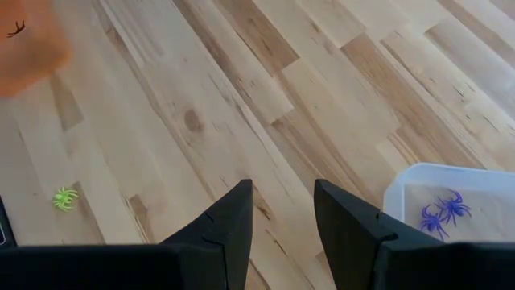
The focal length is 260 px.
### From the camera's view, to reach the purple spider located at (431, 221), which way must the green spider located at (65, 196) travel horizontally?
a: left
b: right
b: right

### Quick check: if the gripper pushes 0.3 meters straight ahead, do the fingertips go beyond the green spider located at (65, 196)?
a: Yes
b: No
a: Yes

